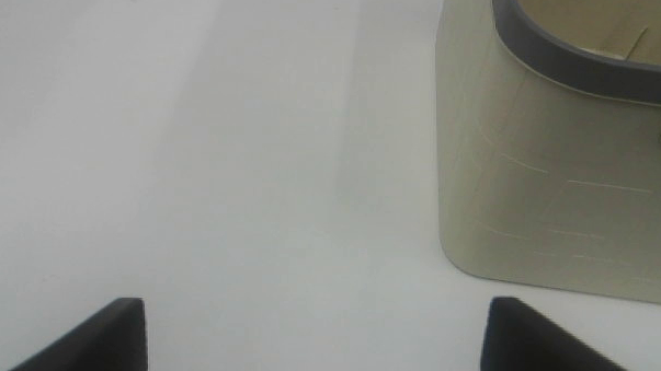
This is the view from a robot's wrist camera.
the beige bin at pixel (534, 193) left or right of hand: Right
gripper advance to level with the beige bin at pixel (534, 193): 0.20 metres
